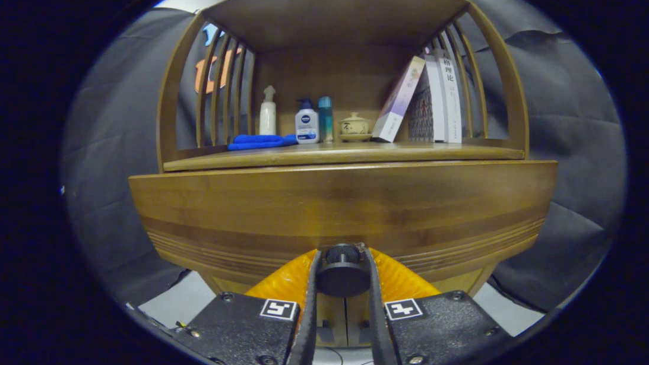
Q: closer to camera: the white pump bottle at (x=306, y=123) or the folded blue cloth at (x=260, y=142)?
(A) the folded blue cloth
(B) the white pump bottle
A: A
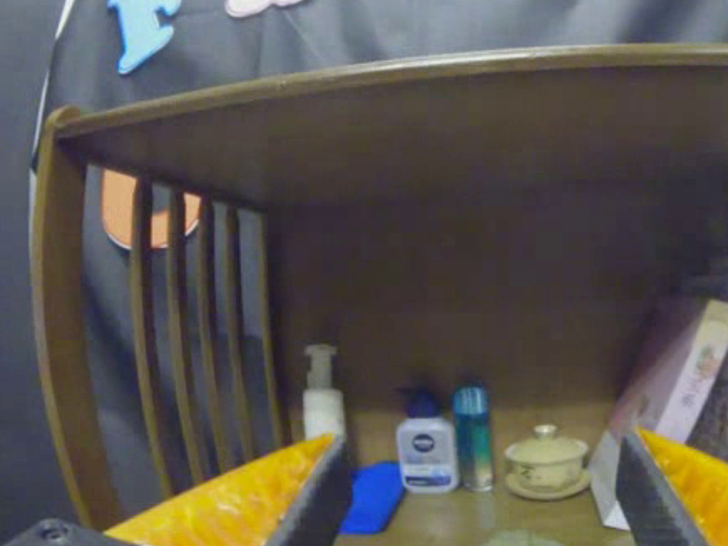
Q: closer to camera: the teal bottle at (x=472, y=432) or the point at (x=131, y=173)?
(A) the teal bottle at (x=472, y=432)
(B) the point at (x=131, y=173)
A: B
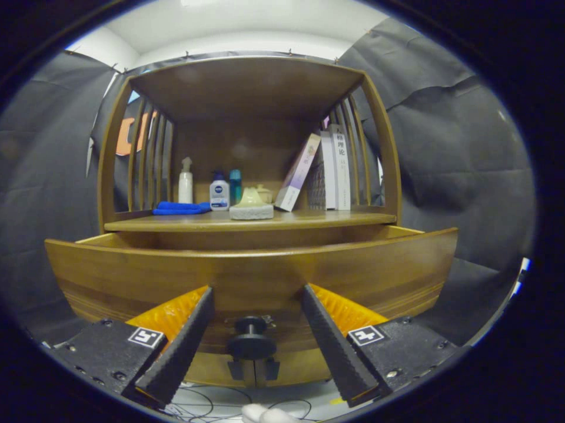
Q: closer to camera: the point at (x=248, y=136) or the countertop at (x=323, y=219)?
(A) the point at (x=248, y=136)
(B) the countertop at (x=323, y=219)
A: B
